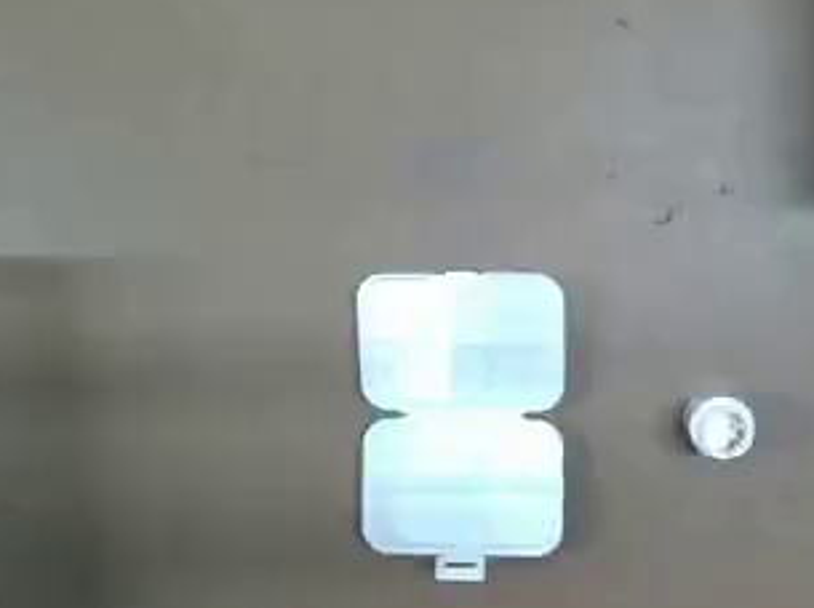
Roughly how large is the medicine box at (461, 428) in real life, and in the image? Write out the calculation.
Physical span ≈ 16.4 cm
Endpoints: (461, 273), (461, 580)
Apparent span = 580 - 273 = 307 px
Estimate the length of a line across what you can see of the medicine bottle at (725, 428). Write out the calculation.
Physical span ≈ 3.8 cm
Endpoints: (681, 428), (756, 428)
Apparent span = 756 - 681 = 75 px
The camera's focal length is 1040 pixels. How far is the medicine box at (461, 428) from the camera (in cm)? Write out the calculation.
Distance = focal length × physical span / apparent span = 1040 × 16.4 / 307 = 55.6 cm
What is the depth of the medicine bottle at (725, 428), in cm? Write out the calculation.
Distance = focal length × physical span / apparent span = 1040 × 3.8 / 75 = 52.7 cm
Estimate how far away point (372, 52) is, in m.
0.544
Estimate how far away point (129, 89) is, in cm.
55.0
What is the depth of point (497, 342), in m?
0.552
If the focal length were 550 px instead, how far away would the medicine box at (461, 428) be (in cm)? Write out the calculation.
Distance = focal length × physical span / apparent span = 550 × 16.4 / 307 = 29.4 cm
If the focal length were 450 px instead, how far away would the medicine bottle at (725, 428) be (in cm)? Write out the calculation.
Distance = focal length × physical span / apparent span = 450 × 3.8 / 75 = 22.8 cm
